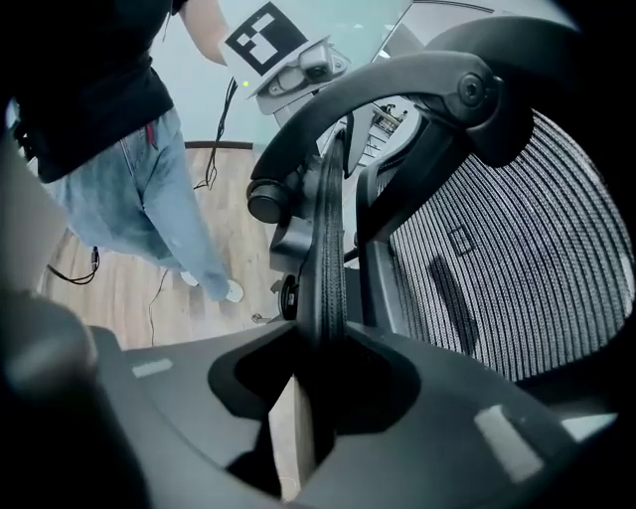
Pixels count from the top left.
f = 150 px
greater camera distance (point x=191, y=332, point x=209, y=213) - Point x=209, y=213
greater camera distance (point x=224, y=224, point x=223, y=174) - Point x=223, y=174
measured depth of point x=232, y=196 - 1151 mm
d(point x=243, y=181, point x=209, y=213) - 465 mm
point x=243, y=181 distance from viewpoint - 1264 mm
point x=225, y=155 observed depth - 1343 mm
